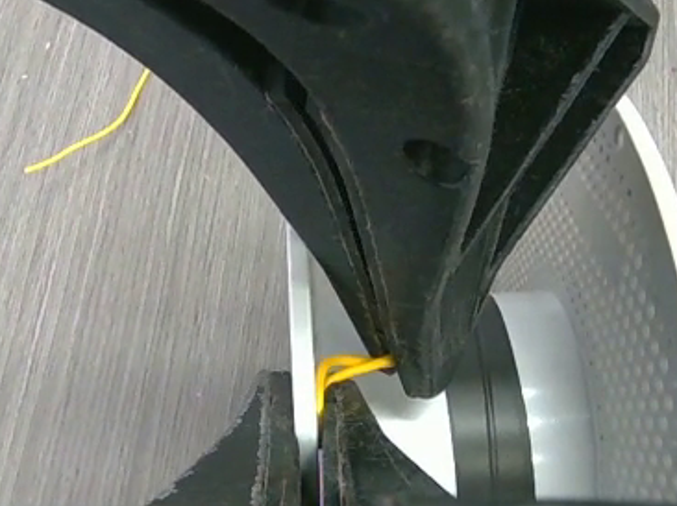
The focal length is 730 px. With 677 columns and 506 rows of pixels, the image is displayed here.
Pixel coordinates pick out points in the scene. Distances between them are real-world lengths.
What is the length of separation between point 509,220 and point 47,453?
0.813 ft

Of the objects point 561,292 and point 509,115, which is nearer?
point 509,115

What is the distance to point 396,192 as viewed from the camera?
0.091m

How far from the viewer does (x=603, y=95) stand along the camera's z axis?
0.406 ft

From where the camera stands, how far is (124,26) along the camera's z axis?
0.248ft

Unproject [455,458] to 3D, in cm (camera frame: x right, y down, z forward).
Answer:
(2.6, 4.7, 16.2)

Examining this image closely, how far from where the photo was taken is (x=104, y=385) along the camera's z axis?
1.034 ft

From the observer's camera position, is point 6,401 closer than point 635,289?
No

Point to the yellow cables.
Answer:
[352, 370]

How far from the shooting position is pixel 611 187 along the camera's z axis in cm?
16.0

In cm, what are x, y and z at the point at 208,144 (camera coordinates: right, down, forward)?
(-6.4, -5.3, 36.0)

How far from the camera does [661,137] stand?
13.67 inches

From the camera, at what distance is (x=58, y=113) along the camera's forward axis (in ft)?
1.224

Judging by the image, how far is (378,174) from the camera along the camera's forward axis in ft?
0.292

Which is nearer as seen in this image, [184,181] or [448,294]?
[448,294]

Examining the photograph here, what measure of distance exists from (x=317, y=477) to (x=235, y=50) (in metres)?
0.065

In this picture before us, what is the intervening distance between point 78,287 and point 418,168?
0.283m

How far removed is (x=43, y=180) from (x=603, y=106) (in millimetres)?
302
